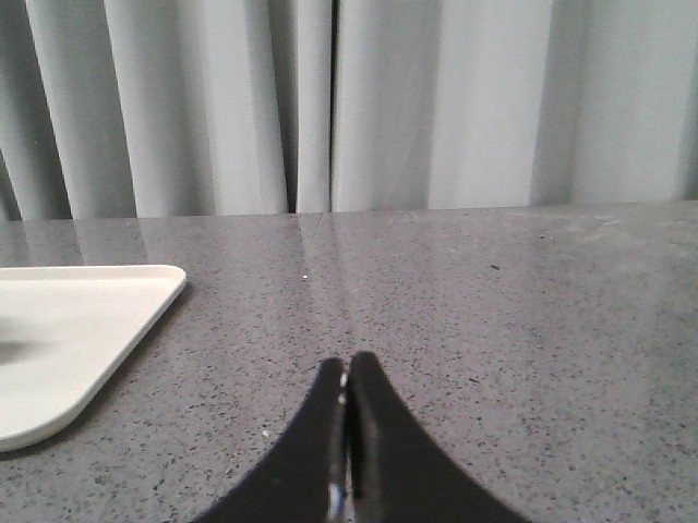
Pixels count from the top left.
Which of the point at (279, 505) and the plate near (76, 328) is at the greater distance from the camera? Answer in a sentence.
Comparing how far the point at (279, 505) and the plate near (76, 328) are from the camera, the farther is the plate near (76, 328).
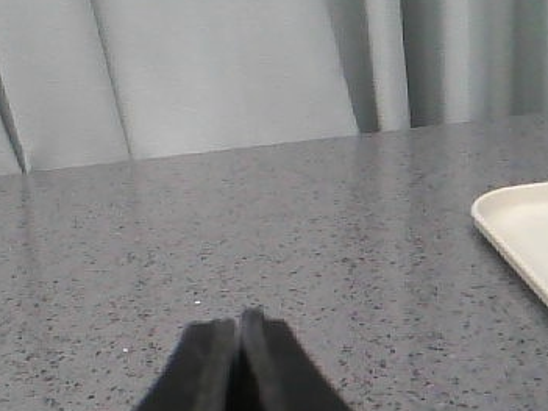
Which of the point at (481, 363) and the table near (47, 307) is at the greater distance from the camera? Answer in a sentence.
Comparing how far the point at (481, 363) and the table near (47, 307) are from the camera, the farther is the table near (47, 307).
